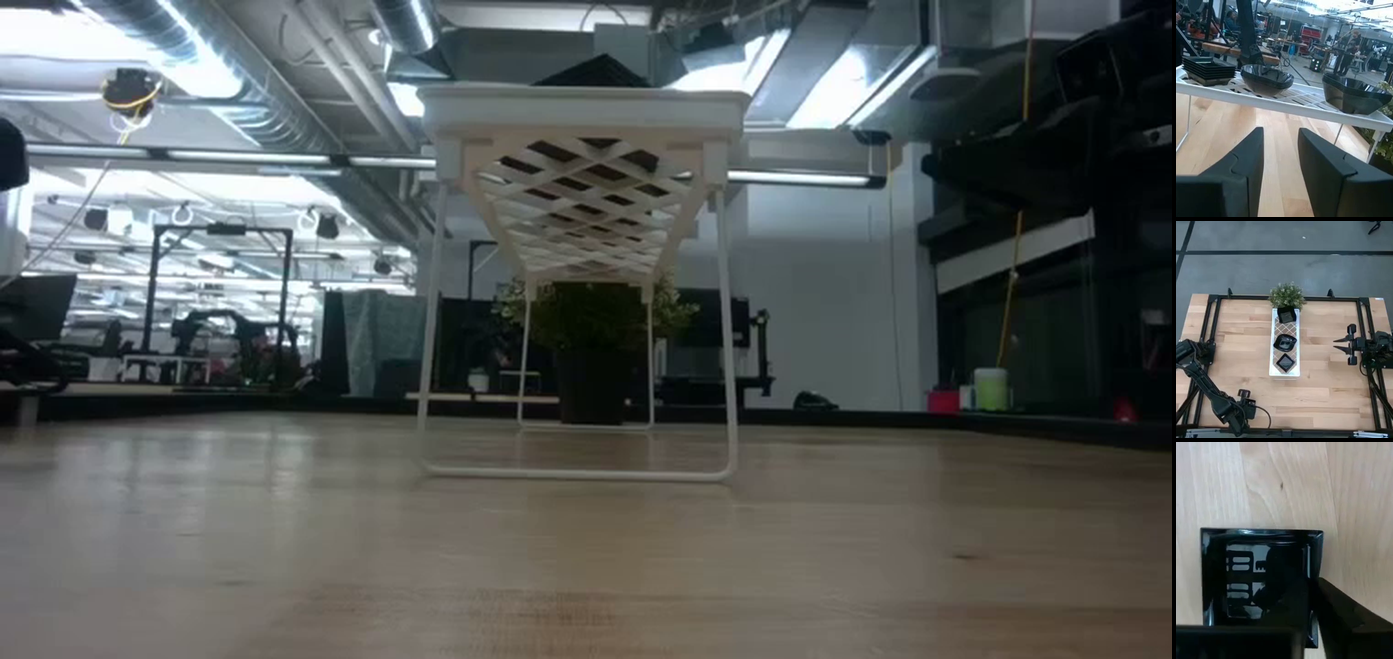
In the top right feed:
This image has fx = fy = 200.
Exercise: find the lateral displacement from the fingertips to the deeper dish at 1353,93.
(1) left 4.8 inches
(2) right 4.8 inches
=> 2
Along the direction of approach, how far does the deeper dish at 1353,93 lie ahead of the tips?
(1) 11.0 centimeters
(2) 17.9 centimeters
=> 2
